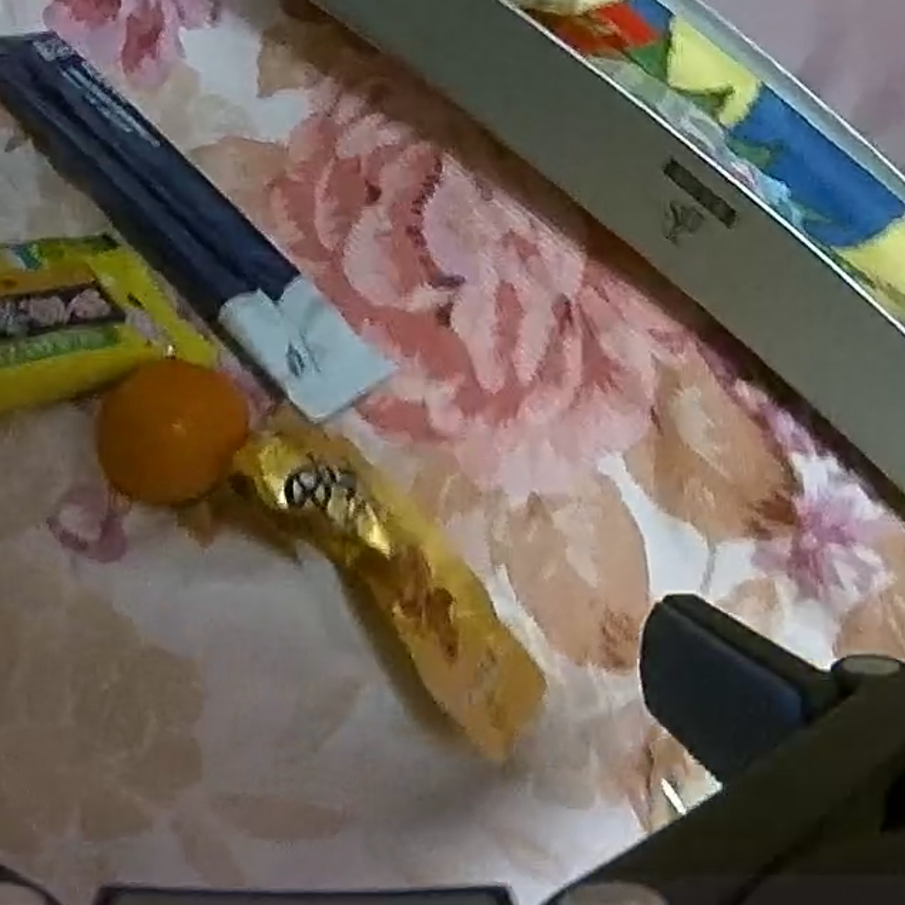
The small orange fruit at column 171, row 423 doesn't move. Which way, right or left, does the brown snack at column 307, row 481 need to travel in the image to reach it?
left

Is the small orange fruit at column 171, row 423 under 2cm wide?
no

